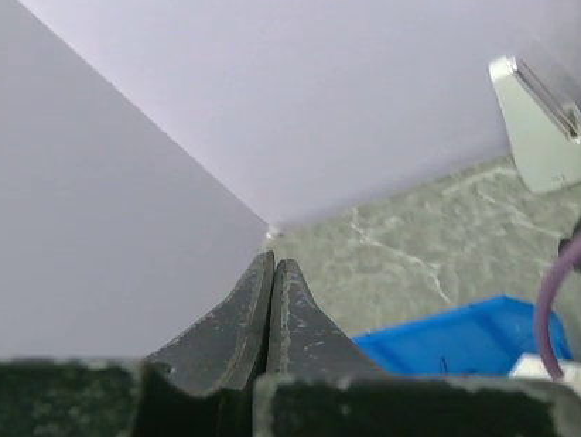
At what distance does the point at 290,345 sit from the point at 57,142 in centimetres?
82.0

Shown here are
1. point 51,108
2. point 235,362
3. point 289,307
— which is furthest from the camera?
point 51,108

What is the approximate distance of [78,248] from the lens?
2.623 ft

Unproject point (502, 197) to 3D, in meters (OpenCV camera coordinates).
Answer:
(0.315, -0.032, 0.815)

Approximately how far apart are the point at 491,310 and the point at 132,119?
0.661m

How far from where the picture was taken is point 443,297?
0.779 m

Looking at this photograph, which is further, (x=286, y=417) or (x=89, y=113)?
(x=89, y=113)

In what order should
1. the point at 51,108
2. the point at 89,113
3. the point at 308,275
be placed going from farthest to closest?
the point at 308,275 → the point at 89,113 → the point at 51,108

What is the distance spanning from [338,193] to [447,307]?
362 mm

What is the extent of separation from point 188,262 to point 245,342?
0.887 m

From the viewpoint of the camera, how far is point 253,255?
1.100m

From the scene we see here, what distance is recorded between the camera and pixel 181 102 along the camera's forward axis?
950mm

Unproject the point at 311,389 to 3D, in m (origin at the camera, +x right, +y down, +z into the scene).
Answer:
(0.001, 0.010, 0.034)

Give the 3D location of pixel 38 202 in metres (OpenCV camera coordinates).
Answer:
(-0.348, -0.022, 0.768)

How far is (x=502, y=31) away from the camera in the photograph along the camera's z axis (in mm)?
760

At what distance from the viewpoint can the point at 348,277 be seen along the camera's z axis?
3.028 feet

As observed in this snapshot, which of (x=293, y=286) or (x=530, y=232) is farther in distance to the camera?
(x=530, y=232)

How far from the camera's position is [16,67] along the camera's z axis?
79.9cm

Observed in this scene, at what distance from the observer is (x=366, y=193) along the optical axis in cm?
104.3

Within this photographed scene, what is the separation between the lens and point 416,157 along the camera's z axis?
0.957 metres

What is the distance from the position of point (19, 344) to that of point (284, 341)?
70.7 centimetres

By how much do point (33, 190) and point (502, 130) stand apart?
0.714 metres
